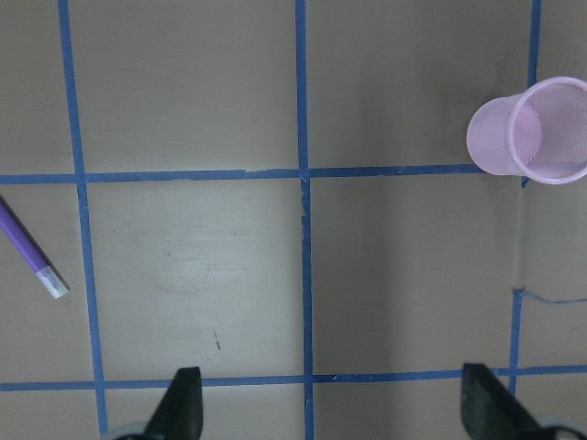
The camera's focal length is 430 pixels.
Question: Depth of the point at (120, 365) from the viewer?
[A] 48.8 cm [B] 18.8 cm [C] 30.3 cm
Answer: [A] 48.8 cm

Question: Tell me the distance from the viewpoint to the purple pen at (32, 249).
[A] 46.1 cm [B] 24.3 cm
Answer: [A] 46.1 cm

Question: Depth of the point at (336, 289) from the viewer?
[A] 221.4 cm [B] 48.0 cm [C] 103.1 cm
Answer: [B] 48.0 cm

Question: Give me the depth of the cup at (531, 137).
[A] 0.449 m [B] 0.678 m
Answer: [A] 0.449 m

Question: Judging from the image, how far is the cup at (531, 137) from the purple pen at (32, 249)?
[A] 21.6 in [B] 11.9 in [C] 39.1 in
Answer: [A] 21.6 in

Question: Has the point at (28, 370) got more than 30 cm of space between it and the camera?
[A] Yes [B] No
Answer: [A] Yes

